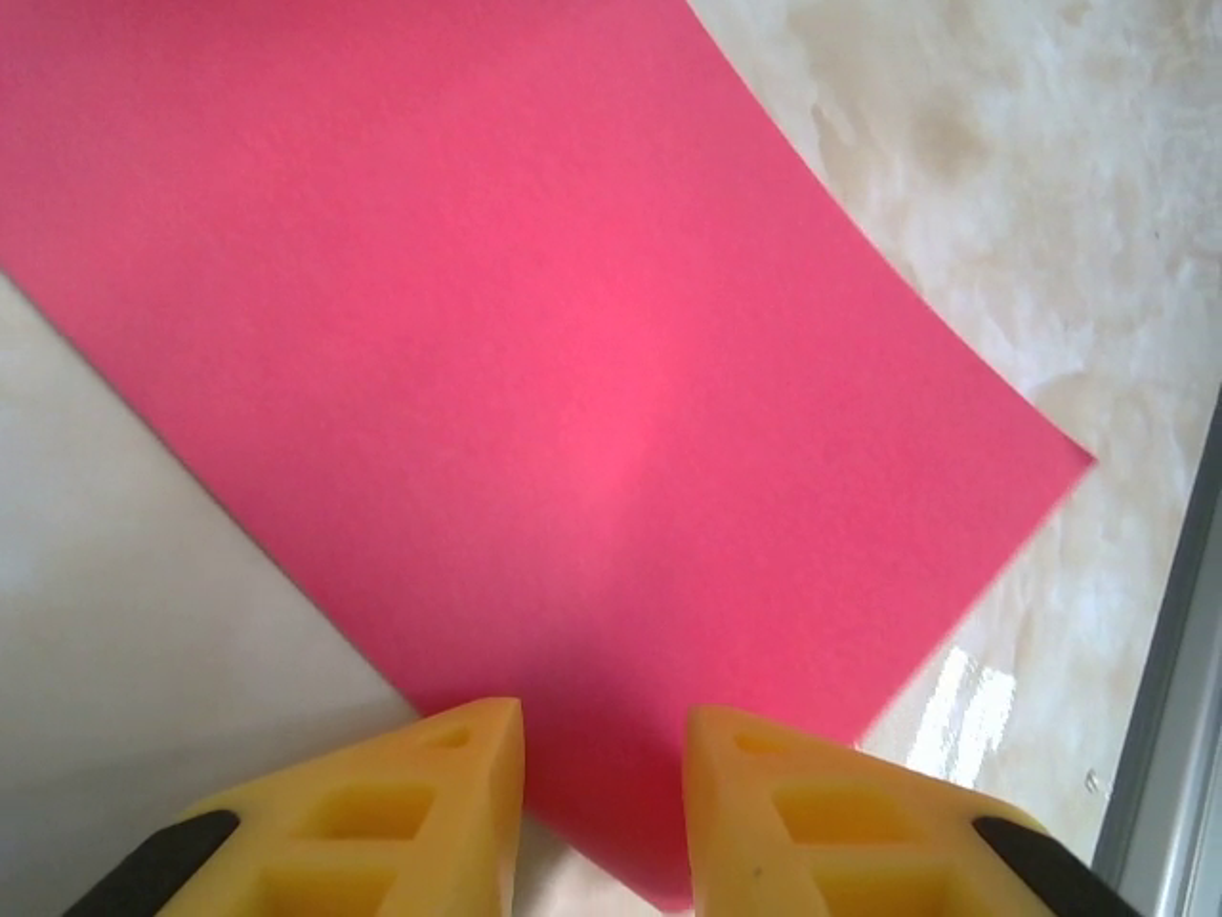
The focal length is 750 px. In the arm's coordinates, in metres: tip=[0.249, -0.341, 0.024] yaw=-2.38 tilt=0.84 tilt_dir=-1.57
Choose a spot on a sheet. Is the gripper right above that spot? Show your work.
Sheet: at (573, 344)
Where the gripper would land: (576, 730)
Offset right in the image ≈ -0.001 m
Offset up in the image ≈ 0.052 m
Image right, in the arm's axes = (cos(yaw), sin(yaw)) = (cos(-2.38), sin(-2.38)) = (-0.724, -0.690)
Image up, in the arm's axes = (-sin(yaw), cos(yaw)) = (0.690, -0.724)
Move = offset right × image right + offset up × image up = -0.001 × (-0.724, -0.690) + 0.052 × (0.690, -0.724) = (0.037, -0.037) m
Target = tip + move = (0.249, -0.341) + (0.037, -0.037) = (0.286, -0.378) m
Distance to move = √(0.037² + (-0.037)²) = 0.052 m
Lined up (within 0.02 m)? 0.052 ≥ 0.02, so no
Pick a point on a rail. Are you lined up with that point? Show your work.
Rail: at (1175, 726)
Where the gripper would land: (576, 730)
Offset right in the image ≈ 0.222 m
Offset up in the image ≈ -0.029 m
Image right, in the arm's axes = (cos(yaw), sin(yaw)) = (cos(-2.38), sin(-2.38)) = (-0.724, -0.690)
Image up, in the arm's axes = (-sin(yaw), cos(yaw)) = (0.690, -0.724)
Move = offset right × image right + offset up × image up = 0.222 × (-0.724, -0.690) + (-0.029) × (0.690, -0.724) = (-0.181, -0.132) m
Target = tip + move = (0.249, -0.341) + (-0.181, -0.132) = (0.068, -0.473) m
Distance to move = √((-0.181)² + (-0.132)²) = 0.224 m
Lined up (within 0.02 m)? 0.224 ≥ 0.02, so no
